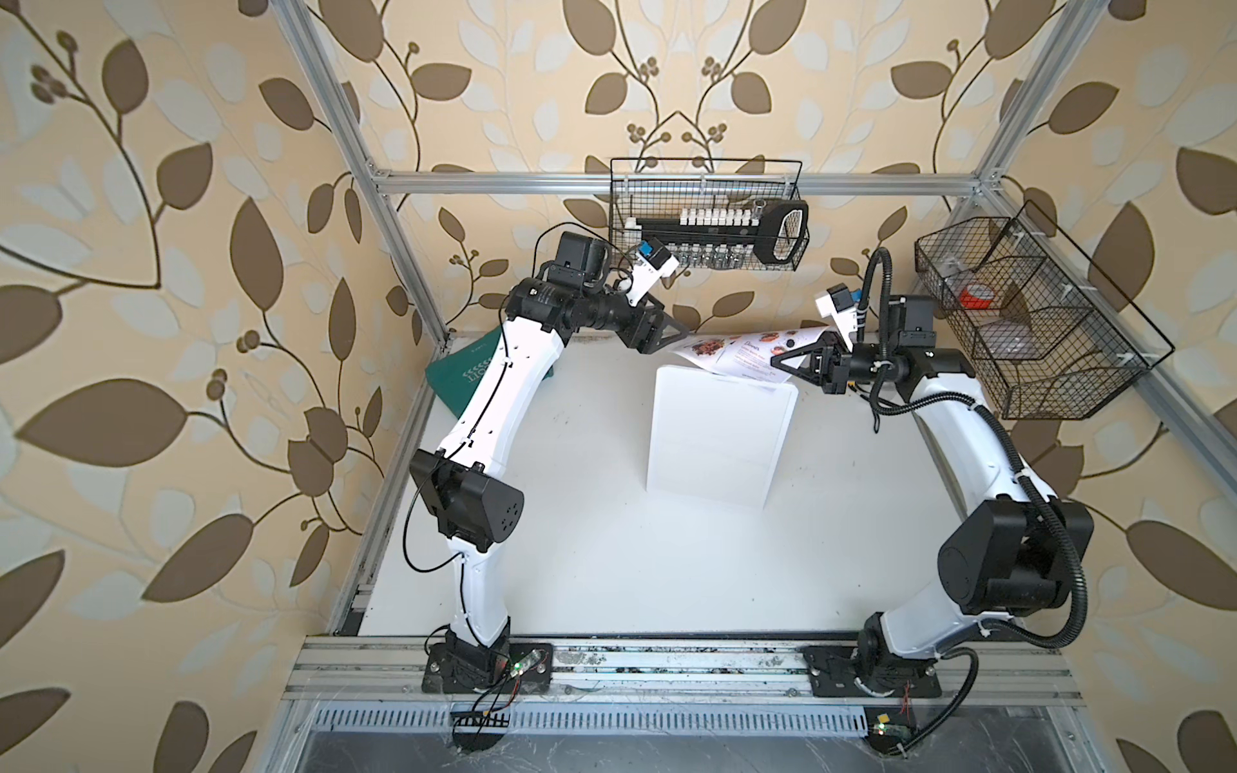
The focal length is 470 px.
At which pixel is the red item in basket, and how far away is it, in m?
(973, 295), 0.821 m
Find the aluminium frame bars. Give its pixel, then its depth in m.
(986, 183), 0.905 m
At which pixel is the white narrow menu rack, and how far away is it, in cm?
(694, 418), 78.1 cm
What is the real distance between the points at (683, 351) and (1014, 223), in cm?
62.7
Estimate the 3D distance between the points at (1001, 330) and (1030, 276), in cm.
9.6
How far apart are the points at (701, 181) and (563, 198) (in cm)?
28.3
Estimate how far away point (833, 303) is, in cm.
65.9
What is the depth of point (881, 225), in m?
1.027
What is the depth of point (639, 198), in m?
0.946
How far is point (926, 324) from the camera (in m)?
0.643
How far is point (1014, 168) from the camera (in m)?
0.881
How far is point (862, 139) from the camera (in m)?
0.884
